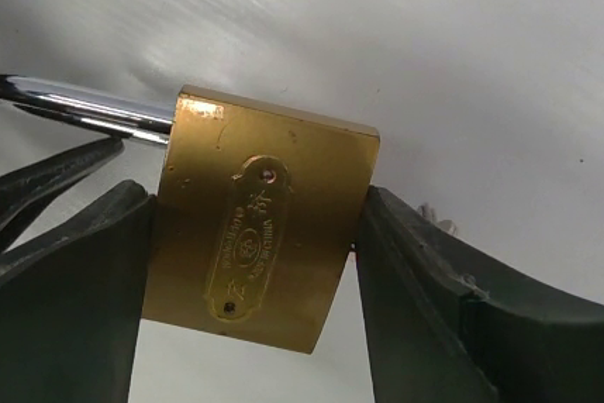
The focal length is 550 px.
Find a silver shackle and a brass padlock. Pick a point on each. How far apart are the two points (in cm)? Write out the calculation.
Silver shackle: at (61, 102), depth ≈ 14.3 cm
Brass padlock: at (263, 182), depth ≈ 13.6 cm
Difference across the image ≈ 5.6 cm
Depth difference = 14.3 - 13.6 = 0.7 cm
Distance = √(difference across the image² + depth difference²) = √(5.6² + 0.7²) = 5.6 cm
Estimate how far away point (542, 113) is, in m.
0.21
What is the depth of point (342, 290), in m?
0.23
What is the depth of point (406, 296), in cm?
9.4
